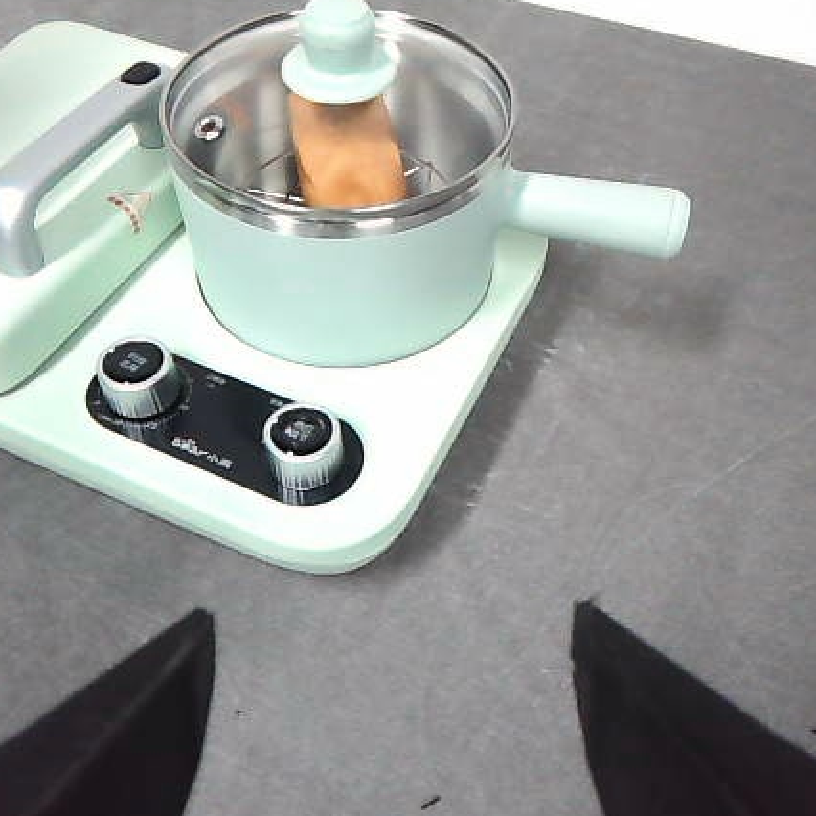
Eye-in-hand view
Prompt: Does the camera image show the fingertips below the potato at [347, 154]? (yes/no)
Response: yes

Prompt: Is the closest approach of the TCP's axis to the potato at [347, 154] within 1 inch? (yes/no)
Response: no

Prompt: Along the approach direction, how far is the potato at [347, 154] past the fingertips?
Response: 11.7 inches

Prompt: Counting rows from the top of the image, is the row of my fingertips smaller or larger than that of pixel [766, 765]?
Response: smaller

